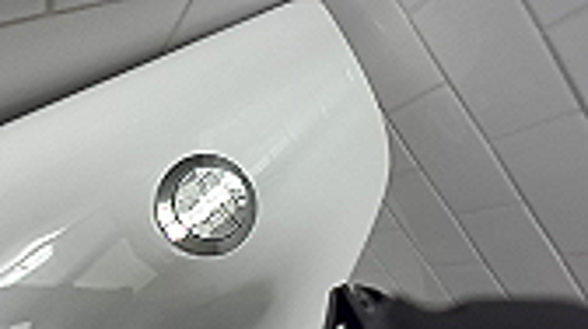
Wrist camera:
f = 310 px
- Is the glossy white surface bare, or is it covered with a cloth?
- The glossy white surface is bare, with no cloth over it.
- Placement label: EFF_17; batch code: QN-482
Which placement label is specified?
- EFF_17
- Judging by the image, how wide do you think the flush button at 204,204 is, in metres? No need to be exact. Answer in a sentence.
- I'd say 0.06 metres.
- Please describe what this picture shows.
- The picture shows a glossy white surface with a round, shiny metallic fitting set into it, in front of a tiled background, with a dark object at the lower right edge.
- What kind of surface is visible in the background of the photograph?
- Light grey tiles
